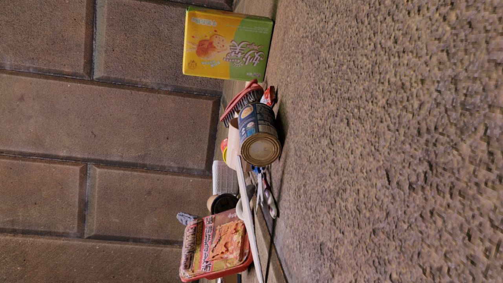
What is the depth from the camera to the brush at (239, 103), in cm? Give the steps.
Edge pixels: (222, 122), (260, 85)
Actual size across the line of sight: about 13.3 cm
Apparent size = sqrt((260 - 222)^2 + (122 - 85)^2) = 53 px
Focal length: about 360 px
Depth = focal length * actual size / apparent size = 360 * 13.3 / 53 = 90.3 cm
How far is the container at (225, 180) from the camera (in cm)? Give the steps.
Edge pixels: (221, 160), (221, 194)
Actual size across the line of sight: about 11.3 cm
Apparent size = 194 - 160 = 34 px
Depth = focal length * actual size / apparent size = 360 * 11.3 / 34 = 119.6 cm
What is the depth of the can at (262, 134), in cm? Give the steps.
Edge pixels: (256, 102), (262, 166)
Actual size across the line of sight: about 12.2 cm
Apparent size = sqrt((262 - 256)^2 + (166 - 102)^2) = 64 px
Depth = focal length * actual size / apparent size = 360 * 12.2 / 64 = 68.6 cm
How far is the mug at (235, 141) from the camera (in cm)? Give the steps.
Edge pixels: (236, 111), (249, 171)
Actual size across the line of sight: about 14.5 cm
Apparent size = sqrt((249 - 236)^2 + (171 - 111)^2) = 61 px
Depth = focal length * actual size / apparent size = 360 * 14.5 / 61 = 85.6 cm
